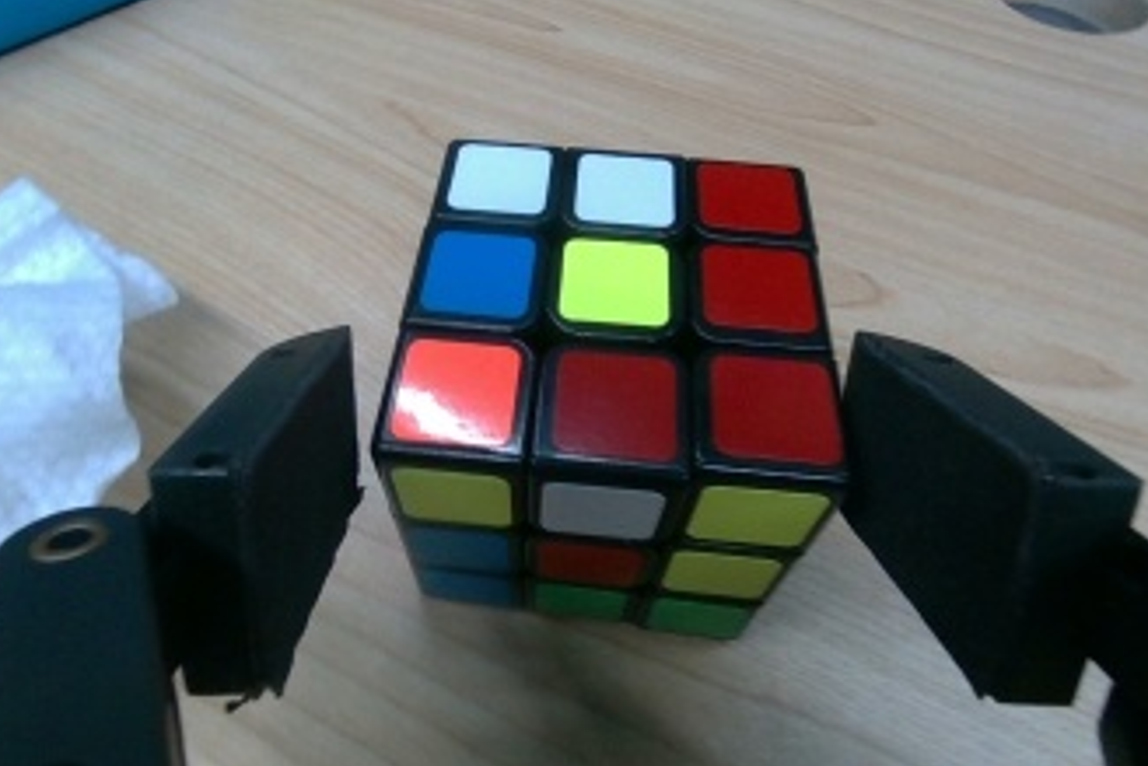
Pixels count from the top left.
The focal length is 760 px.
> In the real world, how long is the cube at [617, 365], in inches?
2.9 inches
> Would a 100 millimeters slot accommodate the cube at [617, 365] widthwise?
yes
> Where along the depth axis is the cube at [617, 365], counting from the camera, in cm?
8.5 centimeters
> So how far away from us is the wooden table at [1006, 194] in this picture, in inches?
7.6 inches
